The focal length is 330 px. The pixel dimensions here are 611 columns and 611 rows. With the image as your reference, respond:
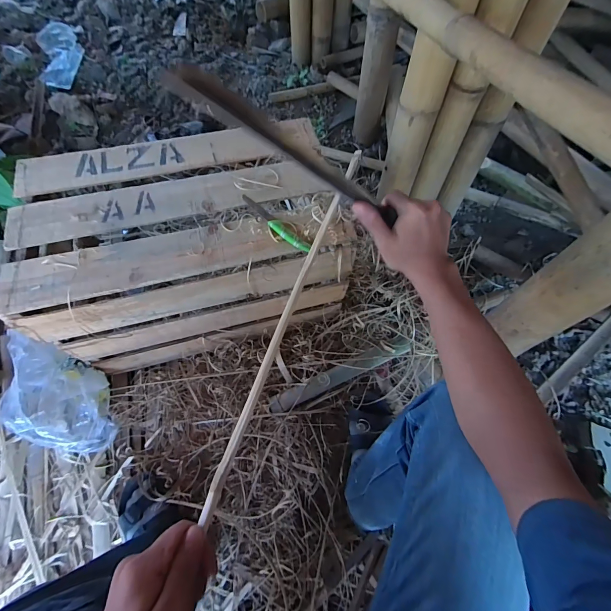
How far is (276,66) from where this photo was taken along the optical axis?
1370 millimetres

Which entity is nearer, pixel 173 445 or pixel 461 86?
pixel 461 86

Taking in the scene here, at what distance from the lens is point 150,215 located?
57.9cm

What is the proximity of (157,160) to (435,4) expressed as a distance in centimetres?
53.0

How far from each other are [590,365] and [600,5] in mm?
1310

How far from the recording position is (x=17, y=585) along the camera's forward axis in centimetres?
59.1

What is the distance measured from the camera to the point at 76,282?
0.509 m

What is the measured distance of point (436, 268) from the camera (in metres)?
0.384

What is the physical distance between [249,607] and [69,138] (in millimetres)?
1546

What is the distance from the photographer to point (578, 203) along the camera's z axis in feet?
2.156

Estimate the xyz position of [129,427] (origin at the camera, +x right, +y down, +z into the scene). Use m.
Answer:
(-0.414, 0.285, 0.754)

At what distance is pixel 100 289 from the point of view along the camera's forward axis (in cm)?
51.3

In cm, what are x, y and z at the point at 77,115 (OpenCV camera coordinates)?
(-84.1, -70.0, 117.6)

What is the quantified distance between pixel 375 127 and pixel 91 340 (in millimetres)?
1120

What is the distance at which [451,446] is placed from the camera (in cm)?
39.1

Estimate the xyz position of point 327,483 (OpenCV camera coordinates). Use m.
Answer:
(0.046, 0.385, 0.714)

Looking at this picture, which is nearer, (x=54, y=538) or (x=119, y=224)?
(x=119, y=224)

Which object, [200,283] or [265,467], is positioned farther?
[265,467]

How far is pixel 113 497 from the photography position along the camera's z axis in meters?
0.681

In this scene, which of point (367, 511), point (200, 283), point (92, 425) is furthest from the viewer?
point (92, 425)

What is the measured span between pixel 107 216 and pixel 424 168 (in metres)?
0.714

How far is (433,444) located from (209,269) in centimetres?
42.1

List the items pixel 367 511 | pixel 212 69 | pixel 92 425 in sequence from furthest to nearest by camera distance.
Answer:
pixel 212 69
pixel 92 425
pixel 367 511
